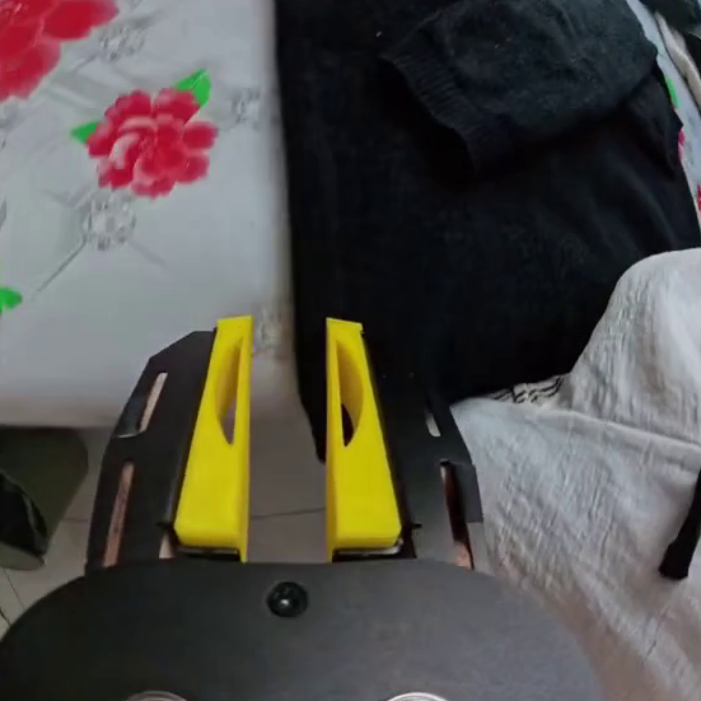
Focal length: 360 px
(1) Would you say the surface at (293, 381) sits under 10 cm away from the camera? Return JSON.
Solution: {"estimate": false}
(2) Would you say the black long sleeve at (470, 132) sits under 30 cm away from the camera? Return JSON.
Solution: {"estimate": true}
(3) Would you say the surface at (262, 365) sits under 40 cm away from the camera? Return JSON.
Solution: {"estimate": true}
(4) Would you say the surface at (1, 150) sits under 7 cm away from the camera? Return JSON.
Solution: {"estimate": false}
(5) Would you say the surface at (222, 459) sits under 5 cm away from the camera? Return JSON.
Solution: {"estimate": false}
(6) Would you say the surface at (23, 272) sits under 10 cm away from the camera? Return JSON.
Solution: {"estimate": false}
